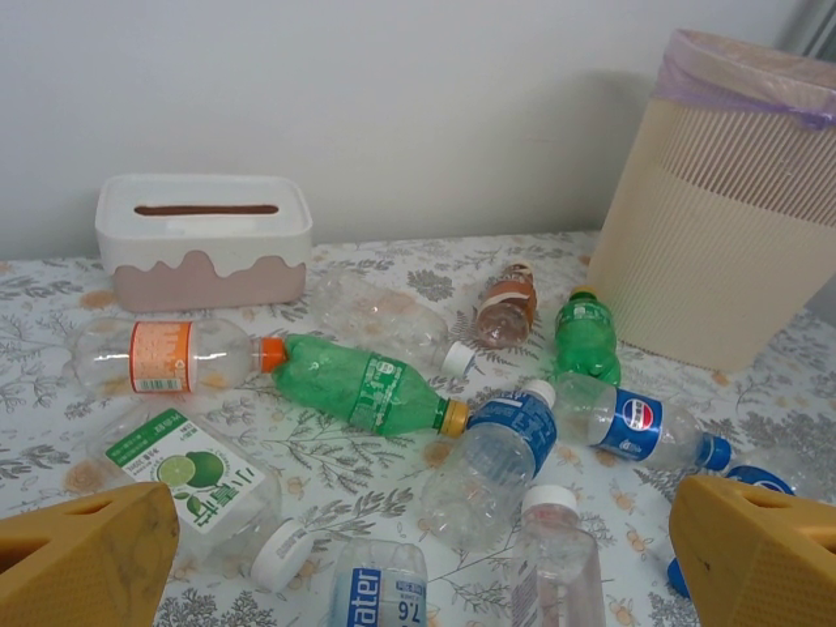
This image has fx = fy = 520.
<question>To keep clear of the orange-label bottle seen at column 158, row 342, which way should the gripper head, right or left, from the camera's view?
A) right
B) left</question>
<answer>A</answer>
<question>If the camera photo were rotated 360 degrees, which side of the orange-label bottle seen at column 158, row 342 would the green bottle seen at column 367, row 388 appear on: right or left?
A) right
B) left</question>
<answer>A</answer>
